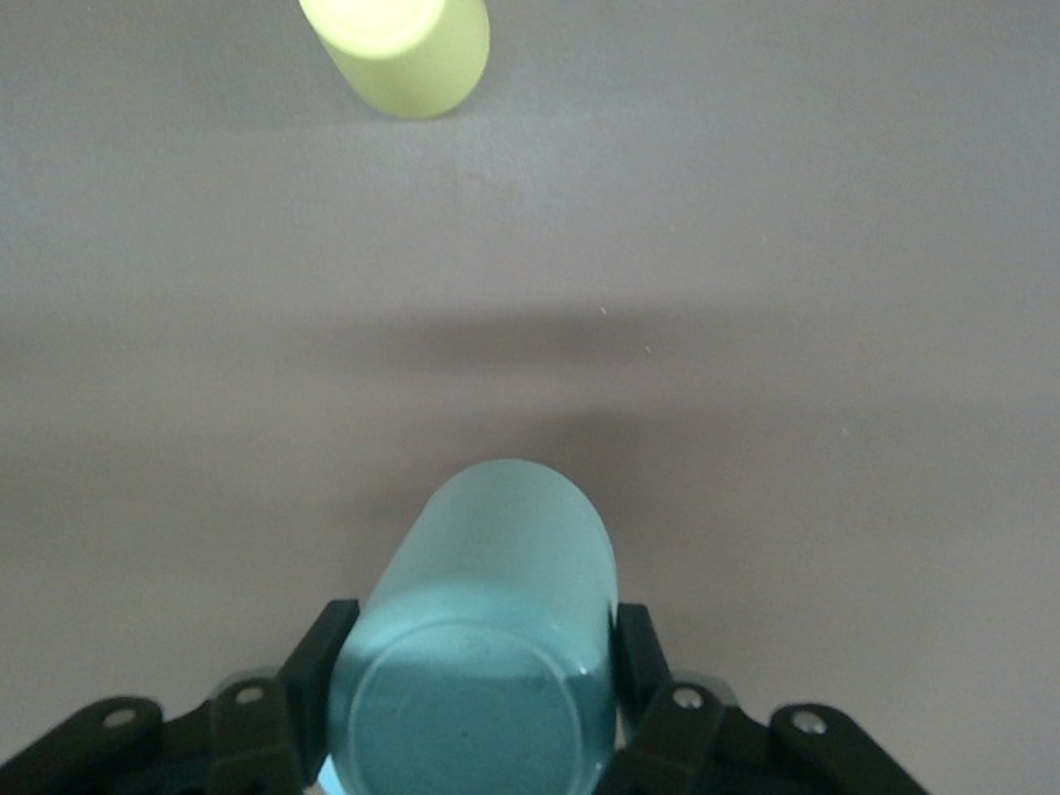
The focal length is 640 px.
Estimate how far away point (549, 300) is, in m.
0.34
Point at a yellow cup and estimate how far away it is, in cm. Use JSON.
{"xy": [414, 57], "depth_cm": 24.6}
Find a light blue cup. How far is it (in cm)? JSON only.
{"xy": [472, 674], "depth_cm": 11.7}
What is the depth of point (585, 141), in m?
0.32
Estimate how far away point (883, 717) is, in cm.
41.5
